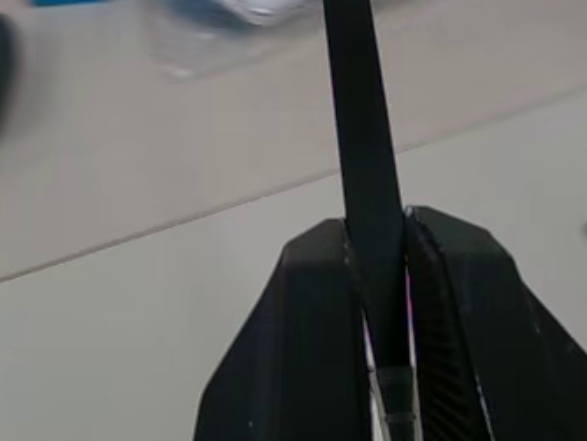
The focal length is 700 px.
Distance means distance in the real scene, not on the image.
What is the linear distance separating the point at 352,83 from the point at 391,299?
35mm

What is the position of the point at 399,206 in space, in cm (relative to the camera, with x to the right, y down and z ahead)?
(1.5, -0.2, 9.6)

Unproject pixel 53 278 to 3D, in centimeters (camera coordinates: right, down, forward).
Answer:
(-9.7, 2.3, 28.7)

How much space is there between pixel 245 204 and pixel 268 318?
233 millimetres

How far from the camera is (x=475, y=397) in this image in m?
0.062

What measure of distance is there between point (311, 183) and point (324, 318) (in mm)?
238

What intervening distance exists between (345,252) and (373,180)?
0.065ft

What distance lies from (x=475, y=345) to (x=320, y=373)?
0.049 ft

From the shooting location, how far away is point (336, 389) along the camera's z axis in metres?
0.063

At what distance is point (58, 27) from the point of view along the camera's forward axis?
1.384ft

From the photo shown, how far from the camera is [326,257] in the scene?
80mm

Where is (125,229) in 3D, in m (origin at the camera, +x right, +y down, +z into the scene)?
(-0.072, 0.003, 0.302)

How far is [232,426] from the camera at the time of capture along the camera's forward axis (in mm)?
64

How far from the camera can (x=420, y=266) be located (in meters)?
0.083

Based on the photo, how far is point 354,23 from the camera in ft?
0.357

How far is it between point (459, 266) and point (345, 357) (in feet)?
0.059

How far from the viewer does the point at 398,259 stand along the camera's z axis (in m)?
0.092

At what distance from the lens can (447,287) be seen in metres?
0.073
